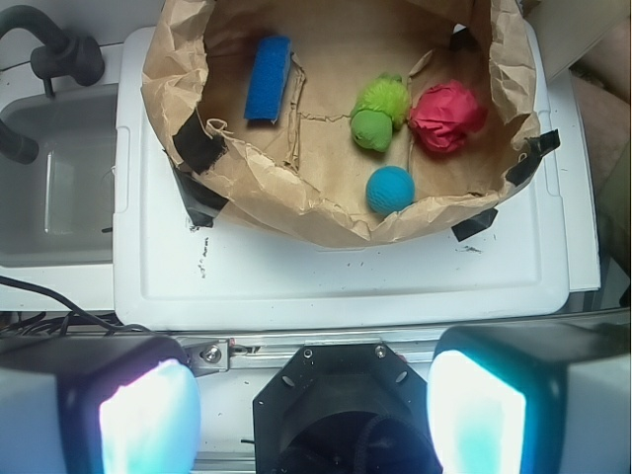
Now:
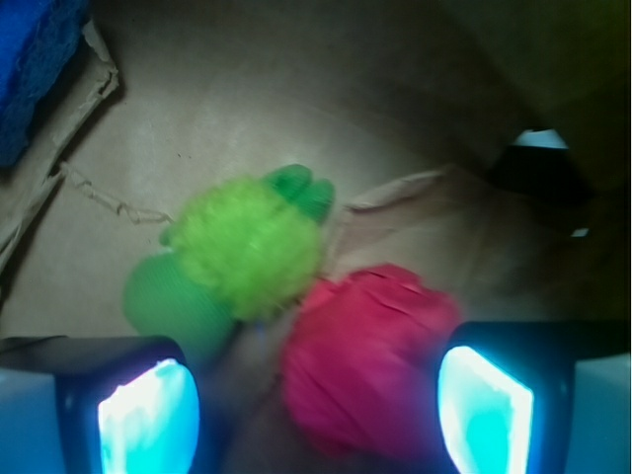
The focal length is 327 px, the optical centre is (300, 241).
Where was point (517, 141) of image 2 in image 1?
[456, 30]
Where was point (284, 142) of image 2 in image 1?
[372, 70]
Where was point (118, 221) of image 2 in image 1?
[327, 123]
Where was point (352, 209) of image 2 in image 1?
[411, 75]
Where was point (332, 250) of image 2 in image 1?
[410, 95]
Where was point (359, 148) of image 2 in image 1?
[400, 60]
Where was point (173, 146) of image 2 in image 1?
[333, 89]
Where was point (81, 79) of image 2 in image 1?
[290, 78]
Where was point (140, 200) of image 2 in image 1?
[331, 112]
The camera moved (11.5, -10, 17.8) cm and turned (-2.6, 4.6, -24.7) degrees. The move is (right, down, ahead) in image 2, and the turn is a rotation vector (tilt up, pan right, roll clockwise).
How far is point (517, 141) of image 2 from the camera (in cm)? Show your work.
In image 1: (456, 30)
Lens distortion: too large to triangulate
Depth by eye ≈ 11.4 cm
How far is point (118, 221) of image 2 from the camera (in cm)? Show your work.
In image 1: (327, 123)
Lens distortion: small
Without the rotation = (327, 123) rotated by (2.6, -4.6, 24.7) degrees = (352, 124)
Disparity in x = 352 - 118 = 234 px
Pixels from centre = 352 - 300 = 52 px
Depth = (focal length * move right - pixels from centre * move ahead) / disparity = (327 * 11.5 - 52 * 17.8) / 234 = (3760.5 - 925.6) / 234 = 2834.9 / 234 = 12.1 cm
